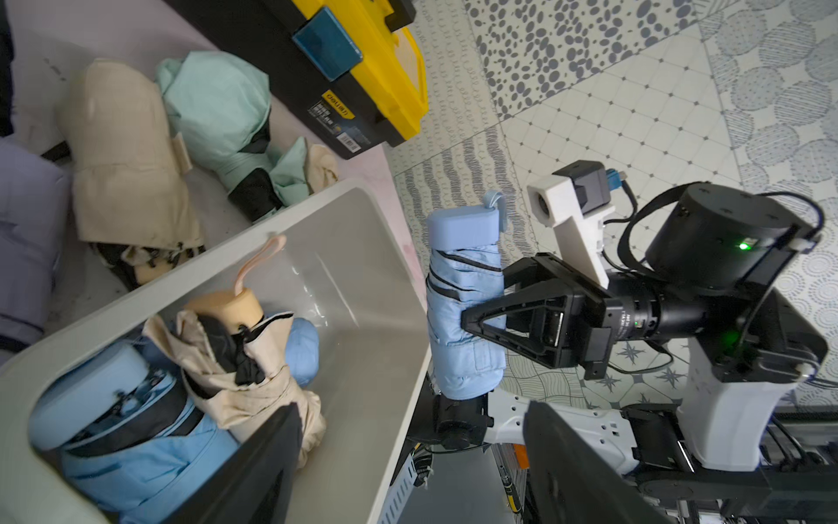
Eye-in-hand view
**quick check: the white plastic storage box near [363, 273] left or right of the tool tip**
left

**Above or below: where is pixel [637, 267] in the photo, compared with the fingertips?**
above

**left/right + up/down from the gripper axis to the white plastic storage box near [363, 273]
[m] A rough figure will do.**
left by 0.06 metres, down by 0.10 metres

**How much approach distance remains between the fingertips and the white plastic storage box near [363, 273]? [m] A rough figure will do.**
0.26 metres

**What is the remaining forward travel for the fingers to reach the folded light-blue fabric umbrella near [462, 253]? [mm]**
141 millimetres

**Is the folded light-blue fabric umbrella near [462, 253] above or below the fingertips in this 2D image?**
above

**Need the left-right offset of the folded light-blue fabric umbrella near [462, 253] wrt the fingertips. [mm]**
right by 38 millimetres

